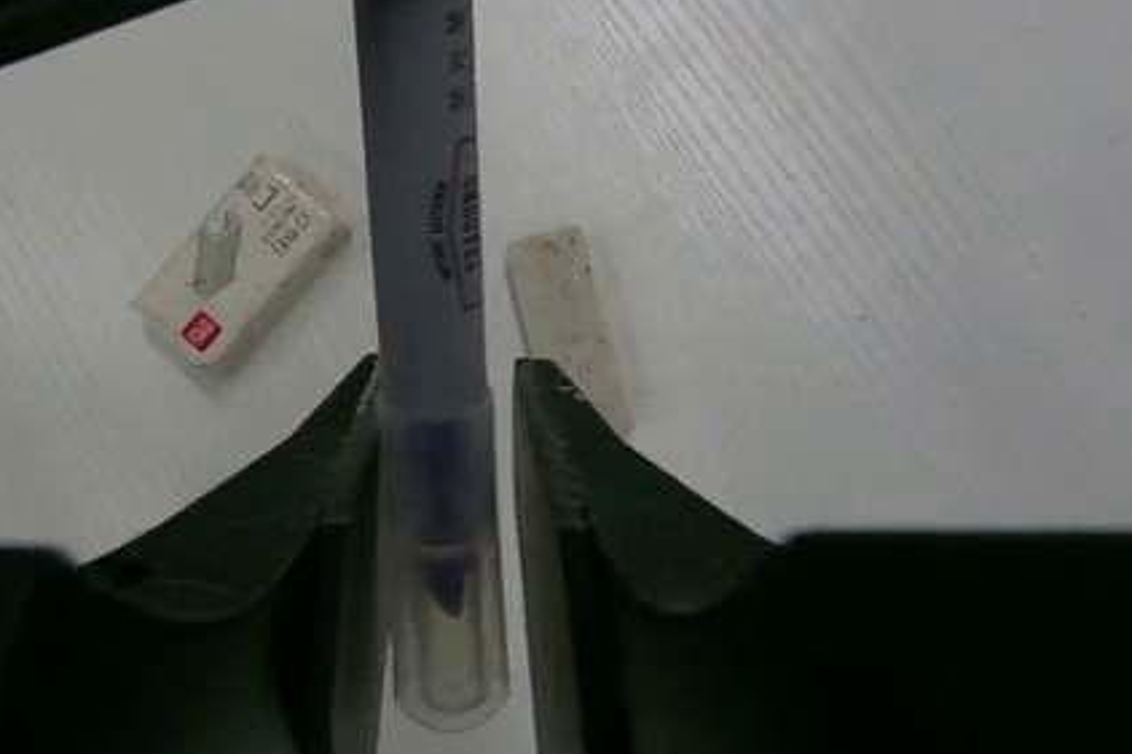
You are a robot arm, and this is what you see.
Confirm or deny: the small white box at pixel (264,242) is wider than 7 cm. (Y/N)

N.

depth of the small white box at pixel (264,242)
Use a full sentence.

The distance from the camera to the small white box at pixel (264,242) comes out to 27.9 cm.

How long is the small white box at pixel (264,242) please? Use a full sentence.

The longest visible dimension of the small white box at pixel (264,242) is 5.5 cm.

